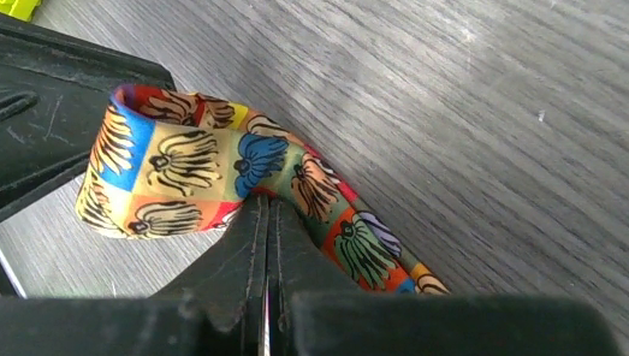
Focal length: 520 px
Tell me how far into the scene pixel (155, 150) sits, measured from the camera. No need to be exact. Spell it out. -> one hundred seventeen millimetres
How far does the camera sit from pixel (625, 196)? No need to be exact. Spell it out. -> ninety-eight millimetres
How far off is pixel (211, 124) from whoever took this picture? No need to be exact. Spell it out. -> one hundred twenty-nine millimetres
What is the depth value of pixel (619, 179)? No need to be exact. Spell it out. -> ninety-eight millimetres
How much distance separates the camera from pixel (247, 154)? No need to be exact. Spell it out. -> one hundred thirty-two millimetres
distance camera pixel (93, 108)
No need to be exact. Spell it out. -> one hundred twenty-nine millimetres
